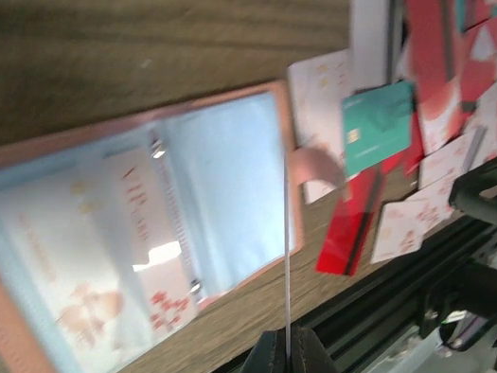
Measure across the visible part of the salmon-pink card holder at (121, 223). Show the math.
Physical size ≈ 9.9 cm
Opposite edges: (112, 121), (164, 338)
Size in the image = sqrt((164 - 112)^2 + (338 - 121)^2) = 223 px
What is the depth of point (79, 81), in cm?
13.6
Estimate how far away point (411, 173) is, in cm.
32.8
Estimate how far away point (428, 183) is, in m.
0.347
